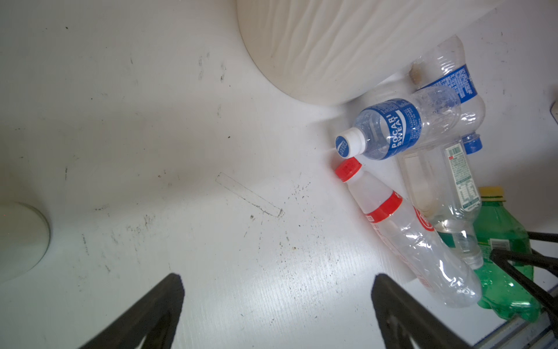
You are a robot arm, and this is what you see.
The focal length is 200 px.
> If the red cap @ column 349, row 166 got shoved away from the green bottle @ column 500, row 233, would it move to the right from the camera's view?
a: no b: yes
a: no
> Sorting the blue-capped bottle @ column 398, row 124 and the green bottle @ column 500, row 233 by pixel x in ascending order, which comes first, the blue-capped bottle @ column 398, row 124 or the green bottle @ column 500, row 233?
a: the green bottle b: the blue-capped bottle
b: the blue-capped bottle
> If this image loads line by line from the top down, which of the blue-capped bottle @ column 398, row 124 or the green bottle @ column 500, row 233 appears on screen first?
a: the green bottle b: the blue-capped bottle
b: the blue-capped bottle
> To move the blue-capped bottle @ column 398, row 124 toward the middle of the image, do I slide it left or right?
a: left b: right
a: left
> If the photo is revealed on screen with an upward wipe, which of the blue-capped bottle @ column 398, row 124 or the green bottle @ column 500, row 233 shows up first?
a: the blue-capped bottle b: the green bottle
b: the green bottle
